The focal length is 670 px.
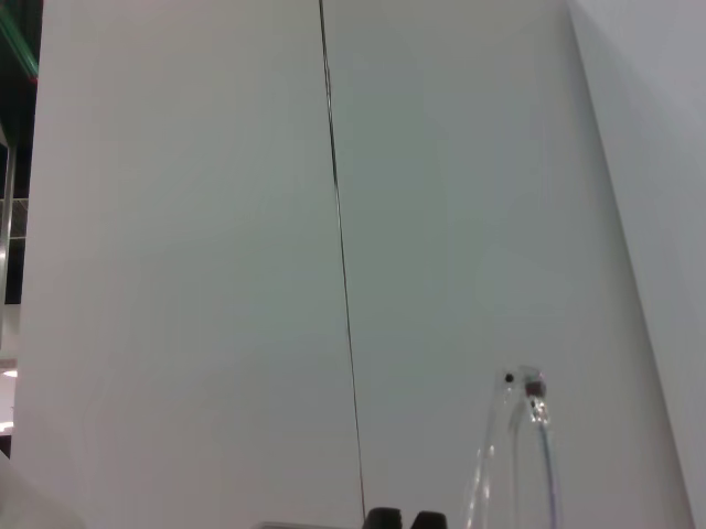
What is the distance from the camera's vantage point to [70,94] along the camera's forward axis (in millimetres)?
883

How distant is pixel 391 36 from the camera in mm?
963

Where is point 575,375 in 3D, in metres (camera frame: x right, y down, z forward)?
(0.265, 0.135, 0.830)

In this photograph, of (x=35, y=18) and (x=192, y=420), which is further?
(x=35, y=18)

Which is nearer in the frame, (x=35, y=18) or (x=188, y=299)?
(x=188, y=299)

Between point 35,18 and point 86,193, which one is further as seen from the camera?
point 35,18

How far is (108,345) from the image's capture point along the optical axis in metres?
0.782

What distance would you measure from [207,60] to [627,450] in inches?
28.88

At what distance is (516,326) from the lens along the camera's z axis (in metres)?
0.844

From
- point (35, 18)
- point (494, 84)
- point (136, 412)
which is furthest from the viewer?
point (35, 18)

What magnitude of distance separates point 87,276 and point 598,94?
0.709 meters

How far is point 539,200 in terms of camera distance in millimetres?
907

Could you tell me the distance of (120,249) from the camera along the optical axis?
821 millimetres

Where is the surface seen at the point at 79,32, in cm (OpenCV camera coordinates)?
(-37.8, -31.6, 91.1)

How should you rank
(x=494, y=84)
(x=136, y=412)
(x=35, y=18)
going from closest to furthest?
(x=136, y=412) → (x=494, y=84) → (x=35, y=18)

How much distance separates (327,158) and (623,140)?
0.384 m

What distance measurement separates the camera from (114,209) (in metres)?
0.837

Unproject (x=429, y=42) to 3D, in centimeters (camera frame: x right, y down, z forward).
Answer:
(10.0, -32.4, 96.9)

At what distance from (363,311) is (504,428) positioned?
0.718 ft

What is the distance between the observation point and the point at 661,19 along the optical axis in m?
0.778

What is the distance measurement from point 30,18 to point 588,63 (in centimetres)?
361.3

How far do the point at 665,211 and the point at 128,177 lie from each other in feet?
2.146

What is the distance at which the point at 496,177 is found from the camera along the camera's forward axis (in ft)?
2.988
